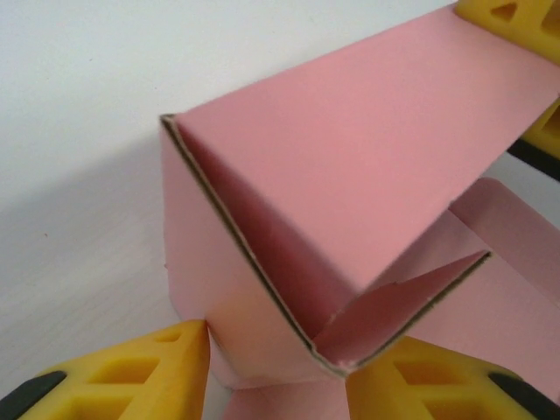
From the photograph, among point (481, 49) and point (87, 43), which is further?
point (87, 43)

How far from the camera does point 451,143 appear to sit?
0.226 ft

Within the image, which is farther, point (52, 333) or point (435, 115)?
point (52, 333)

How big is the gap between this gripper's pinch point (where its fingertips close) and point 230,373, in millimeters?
26

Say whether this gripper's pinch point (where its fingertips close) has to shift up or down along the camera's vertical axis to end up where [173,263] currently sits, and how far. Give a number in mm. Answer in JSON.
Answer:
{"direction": "up", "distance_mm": 19}

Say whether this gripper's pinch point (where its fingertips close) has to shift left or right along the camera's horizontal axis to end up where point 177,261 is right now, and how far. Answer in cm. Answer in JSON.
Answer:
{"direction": "left", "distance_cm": 2.9}

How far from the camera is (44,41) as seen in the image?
0.624 feet

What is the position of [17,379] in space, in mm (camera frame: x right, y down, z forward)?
(-85, 56, 112)

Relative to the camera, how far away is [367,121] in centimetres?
6.8

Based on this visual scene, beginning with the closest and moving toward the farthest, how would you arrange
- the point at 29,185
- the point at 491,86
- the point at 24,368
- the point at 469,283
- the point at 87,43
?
the point at 491,86
the point at 24,368
the point at 29,185
the point at 469,283
the point at 87,43

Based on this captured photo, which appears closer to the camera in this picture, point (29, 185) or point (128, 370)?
point (128, 370)

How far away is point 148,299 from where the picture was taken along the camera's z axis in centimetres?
13.4

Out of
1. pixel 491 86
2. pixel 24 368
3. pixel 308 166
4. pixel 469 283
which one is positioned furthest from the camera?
pixel 469 283

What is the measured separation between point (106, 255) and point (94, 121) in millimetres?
75

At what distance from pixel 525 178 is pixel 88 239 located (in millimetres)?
262

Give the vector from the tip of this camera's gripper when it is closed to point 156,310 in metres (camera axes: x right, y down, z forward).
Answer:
(-0.049, 0.004, 0.040)

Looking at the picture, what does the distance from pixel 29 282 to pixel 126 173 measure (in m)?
0.059

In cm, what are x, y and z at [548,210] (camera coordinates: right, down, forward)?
(17.4, 0.0, 21.7)

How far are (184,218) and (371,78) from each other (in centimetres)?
5.1

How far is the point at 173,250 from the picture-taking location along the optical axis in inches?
3.54

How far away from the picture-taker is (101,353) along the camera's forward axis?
0.070 meters

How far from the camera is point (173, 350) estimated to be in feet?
0.235

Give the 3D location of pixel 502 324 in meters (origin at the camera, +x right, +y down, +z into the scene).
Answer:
(0.107, 0.054, 0.161)

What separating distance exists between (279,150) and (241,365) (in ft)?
0.200

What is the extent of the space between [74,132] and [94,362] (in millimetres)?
135

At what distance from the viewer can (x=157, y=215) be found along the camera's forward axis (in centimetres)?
15.3

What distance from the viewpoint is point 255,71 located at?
221 millimetres
